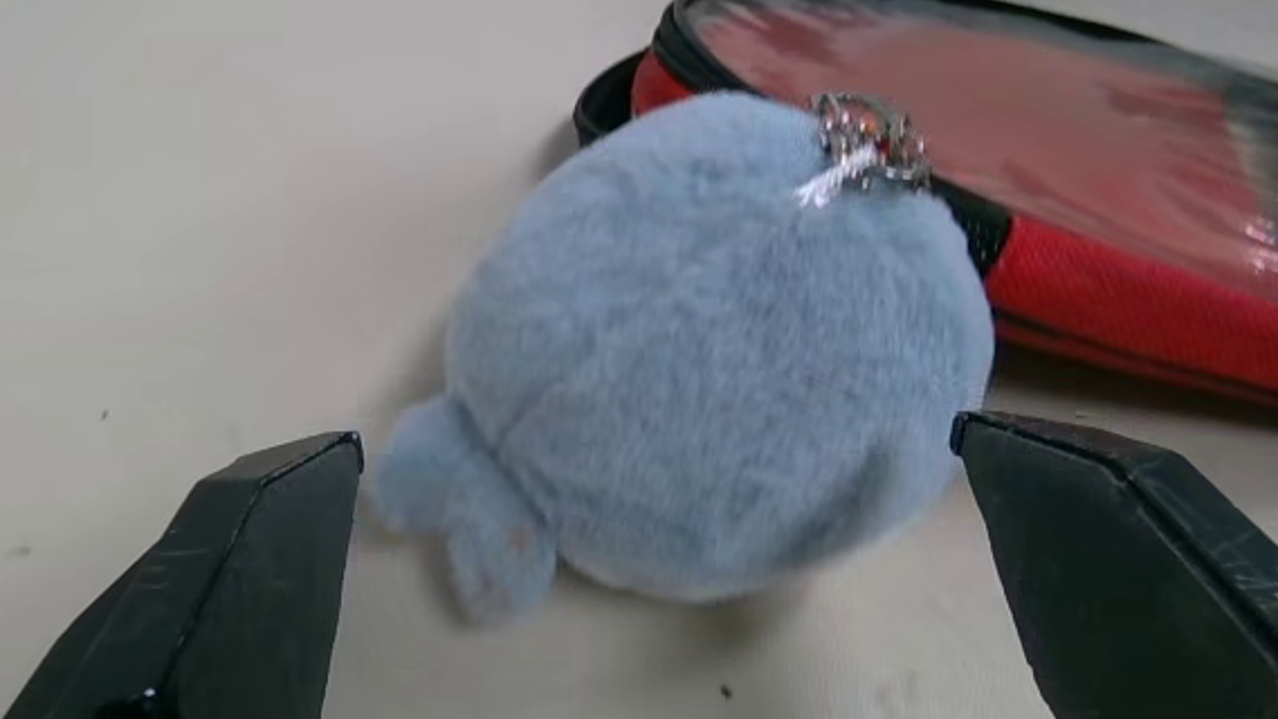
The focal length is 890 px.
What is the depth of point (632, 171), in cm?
11.2
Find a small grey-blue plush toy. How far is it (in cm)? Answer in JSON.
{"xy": [715, 369], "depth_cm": 11.1}
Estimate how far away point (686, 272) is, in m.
0.113
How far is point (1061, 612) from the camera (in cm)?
8.3
